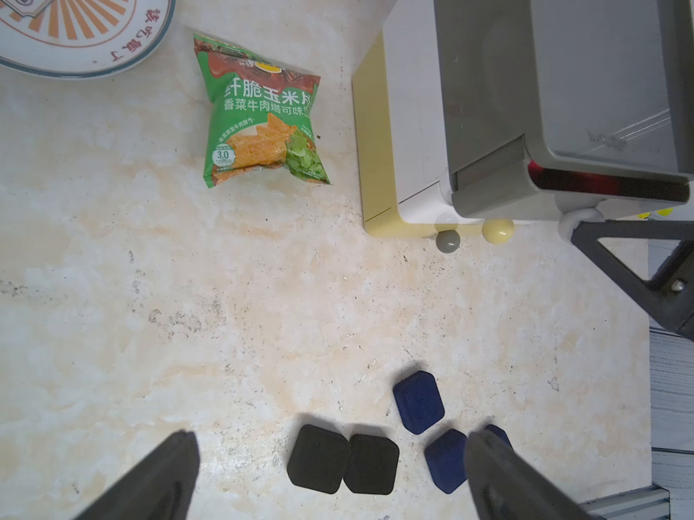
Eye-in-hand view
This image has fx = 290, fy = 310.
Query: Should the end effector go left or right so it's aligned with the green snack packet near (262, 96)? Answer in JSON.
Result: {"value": "left"}
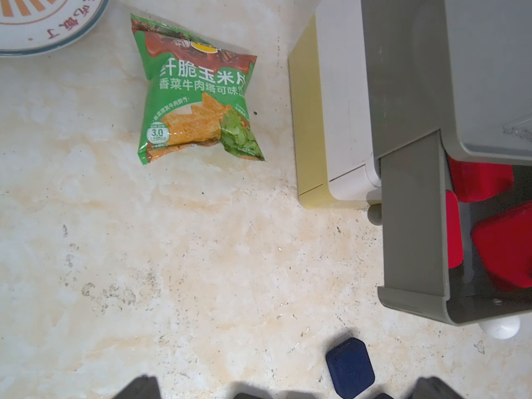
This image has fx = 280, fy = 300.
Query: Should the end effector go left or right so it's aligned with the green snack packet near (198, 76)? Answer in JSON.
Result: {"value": "left"}
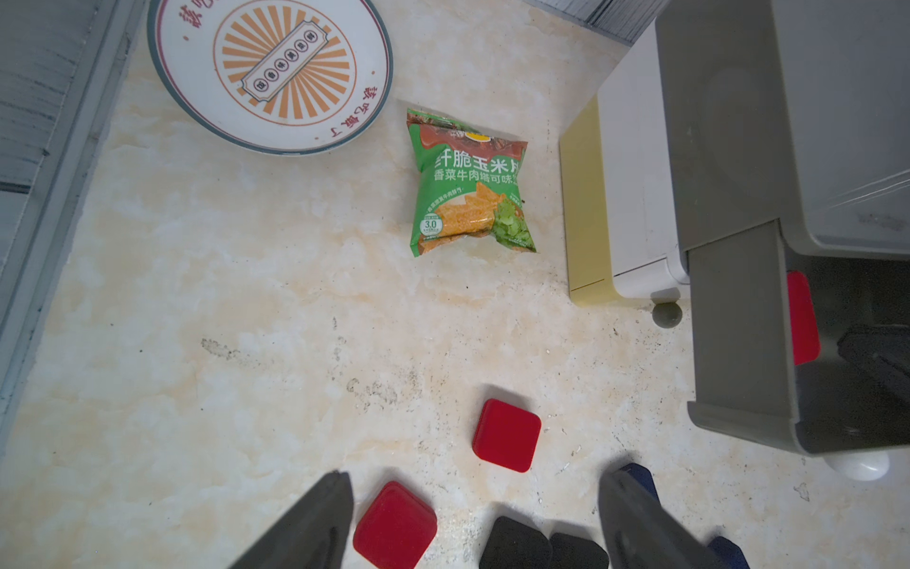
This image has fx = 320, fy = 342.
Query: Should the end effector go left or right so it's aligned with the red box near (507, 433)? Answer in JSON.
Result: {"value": "right"}
